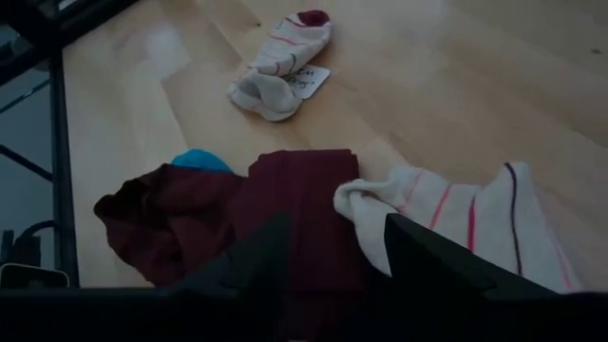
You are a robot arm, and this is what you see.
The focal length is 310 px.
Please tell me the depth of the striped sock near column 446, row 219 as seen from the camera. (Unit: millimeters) approx. 162 mm
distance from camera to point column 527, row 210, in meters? approx. 0.153 m
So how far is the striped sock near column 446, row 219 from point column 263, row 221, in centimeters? approx. 9.9 cm
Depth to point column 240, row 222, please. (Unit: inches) approx. 6.9 in
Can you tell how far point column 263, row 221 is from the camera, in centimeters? approx. 17.4 cm
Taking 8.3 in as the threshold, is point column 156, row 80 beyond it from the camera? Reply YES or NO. YES
